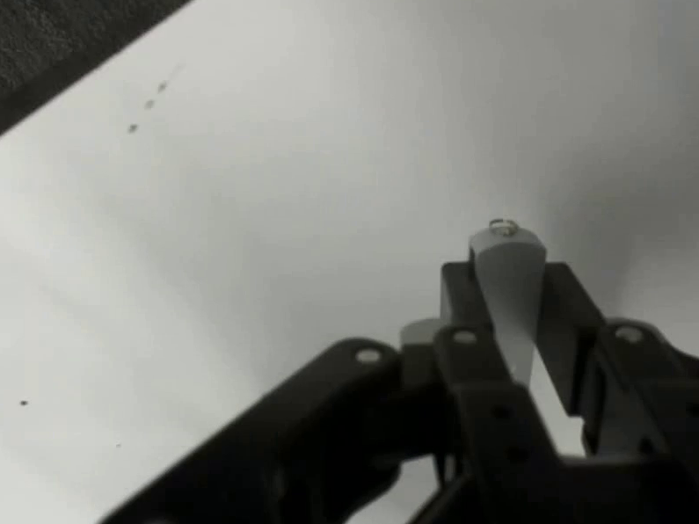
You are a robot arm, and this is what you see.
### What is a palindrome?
A palindrome is a word or phrase that reads the same forwards and backwards.

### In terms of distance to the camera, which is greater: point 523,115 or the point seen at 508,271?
Point 523,115.

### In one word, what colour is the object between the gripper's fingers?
Grey

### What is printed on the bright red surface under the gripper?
The surface is white or pale grey, not red.

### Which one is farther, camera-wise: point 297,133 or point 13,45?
Point 13,45.

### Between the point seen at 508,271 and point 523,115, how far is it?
5.6 cm.

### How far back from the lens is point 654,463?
8.9 cm.

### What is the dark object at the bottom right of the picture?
It is a black robot gripper with jointed fingers.

